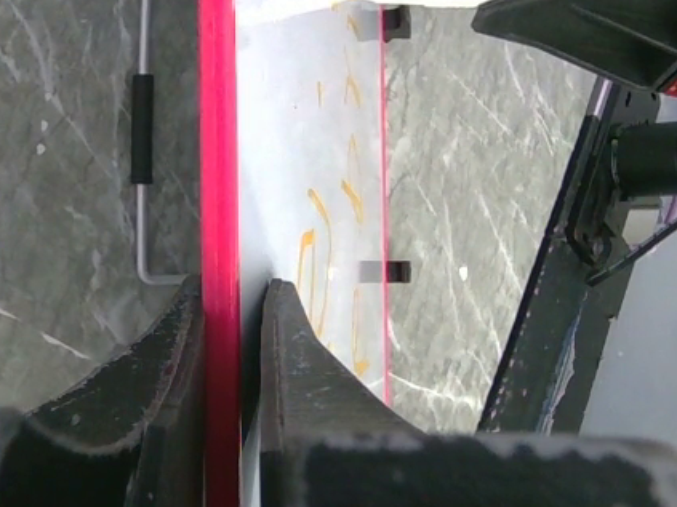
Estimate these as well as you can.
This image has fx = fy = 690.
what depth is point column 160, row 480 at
7.1cm.
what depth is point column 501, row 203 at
52.8cm.
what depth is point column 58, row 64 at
29.6cm.
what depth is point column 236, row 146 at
12.3cm.
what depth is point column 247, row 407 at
12.5cm.
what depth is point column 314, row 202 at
21.6cm.
